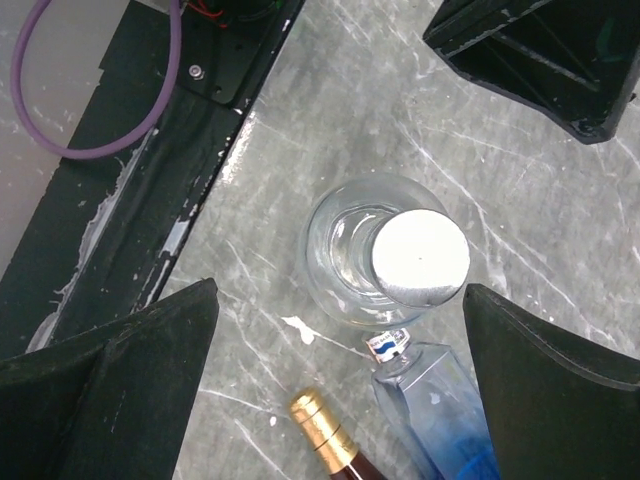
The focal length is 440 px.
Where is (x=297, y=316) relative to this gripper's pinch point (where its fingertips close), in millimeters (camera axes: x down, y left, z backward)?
(48, 25, -231)

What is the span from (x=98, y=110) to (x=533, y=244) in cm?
39.6

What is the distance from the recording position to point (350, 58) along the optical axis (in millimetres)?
381

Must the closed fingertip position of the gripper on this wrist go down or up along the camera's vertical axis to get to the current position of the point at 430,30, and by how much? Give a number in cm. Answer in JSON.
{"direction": "up", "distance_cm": 8.5}

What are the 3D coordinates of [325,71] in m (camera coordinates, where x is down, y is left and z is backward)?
(-0.148, -0.005, -0.381)

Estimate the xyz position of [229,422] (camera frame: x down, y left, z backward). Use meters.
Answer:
(0.157, 0.077, -0.381)

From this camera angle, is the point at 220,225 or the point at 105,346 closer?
the point at 105,346

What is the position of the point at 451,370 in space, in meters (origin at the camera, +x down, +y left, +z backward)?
(0.095, -0.097, -0.311)

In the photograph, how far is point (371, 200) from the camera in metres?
0.235

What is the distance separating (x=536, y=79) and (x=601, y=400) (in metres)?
0.125

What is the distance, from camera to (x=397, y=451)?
0.379m

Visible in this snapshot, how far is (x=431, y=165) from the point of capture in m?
0.379

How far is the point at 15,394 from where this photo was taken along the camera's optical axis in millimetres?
67

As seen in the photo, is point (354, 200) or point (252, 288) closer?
point (354, 200)

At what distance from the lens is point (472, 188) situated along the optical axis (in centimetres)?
37.8

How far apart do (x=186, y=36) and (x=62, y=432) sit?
36.7cm

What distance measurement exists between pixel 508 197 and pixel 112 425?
0.364 meters

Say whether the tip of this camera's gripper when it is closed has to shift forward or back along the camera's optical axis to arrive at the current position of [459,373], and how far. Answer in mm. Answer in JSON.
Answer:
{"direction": "forward", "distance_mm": 163}

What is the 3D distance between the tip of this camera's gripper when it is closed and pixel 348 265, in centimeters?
8.2

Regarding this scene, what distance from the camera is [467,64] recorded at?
0.143m

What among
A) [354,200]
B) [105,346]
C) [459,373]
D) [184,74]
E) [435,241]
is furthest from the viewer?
[184,74]

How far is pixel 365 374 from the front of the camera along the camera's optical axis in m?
0.379

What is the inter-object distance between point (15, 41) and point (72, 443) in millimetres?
420

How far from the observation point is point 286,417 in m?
0.380

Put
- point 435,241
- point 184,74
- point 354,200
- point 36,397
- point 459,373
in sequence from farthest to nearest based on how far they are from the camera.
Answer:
point 184,74 > point 459,373 > point 354,200 > point 435,241 > point 36,397

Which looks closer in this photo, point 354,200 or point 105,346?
point 105,346

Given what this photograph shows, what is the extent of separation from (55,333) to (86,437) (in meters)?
0.351
